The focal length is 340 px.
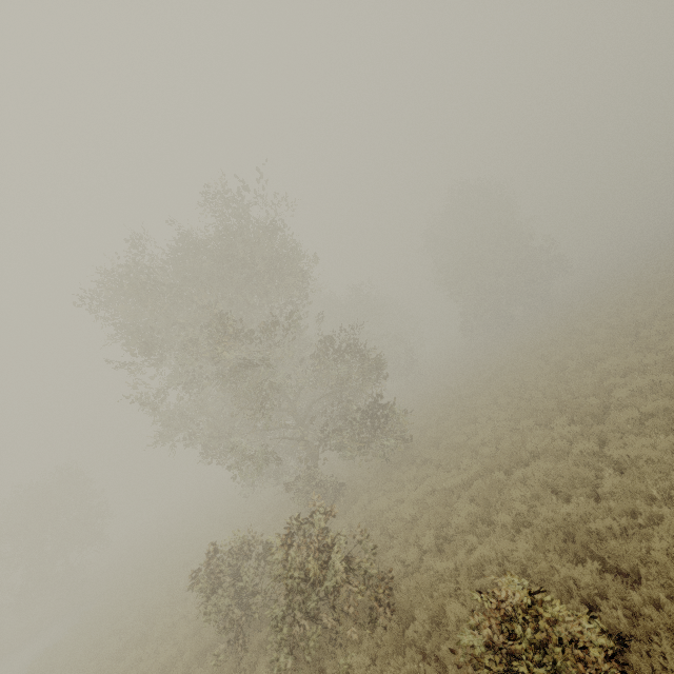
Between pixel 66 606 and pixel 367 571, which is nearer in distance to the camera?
pixel 367 571

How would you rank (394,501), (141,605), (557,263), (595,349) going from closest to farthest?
(394,501) < (595,349) < (141,605) < (557,263)

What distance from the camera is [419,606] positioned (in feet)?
25.0

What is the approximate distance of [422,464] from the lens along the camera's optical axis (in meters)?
15.8

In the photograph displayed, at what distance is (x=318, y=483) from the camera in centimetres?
1612

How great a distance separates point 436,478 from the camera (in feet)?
43.2

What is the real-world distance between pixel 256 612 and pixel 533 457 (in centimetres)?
1017

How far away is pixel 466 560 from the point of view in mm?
7867

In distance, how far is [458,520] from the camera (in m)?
9.41

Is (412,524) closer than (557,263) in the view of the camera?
Yes

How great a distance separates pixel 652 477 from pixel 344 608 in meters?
7.44

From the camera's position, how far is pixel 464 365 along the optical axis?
108 feet

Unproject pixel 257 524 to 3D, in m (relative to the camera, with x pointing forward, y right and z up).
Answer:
(19.80, -4.67, -11.04)

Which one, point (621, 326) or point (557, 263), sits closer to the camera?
point (621, 326)

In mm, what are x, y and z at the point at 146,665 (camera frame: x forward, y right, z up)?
(11578, -6531, -11271)

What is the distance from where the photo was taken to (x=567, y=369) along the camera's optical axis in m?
16.8

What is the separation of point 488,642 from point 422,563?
5.27m

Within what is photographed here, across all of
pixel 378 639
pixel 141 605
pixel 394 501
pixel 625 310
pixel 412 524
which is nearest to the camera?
pixel 378 639
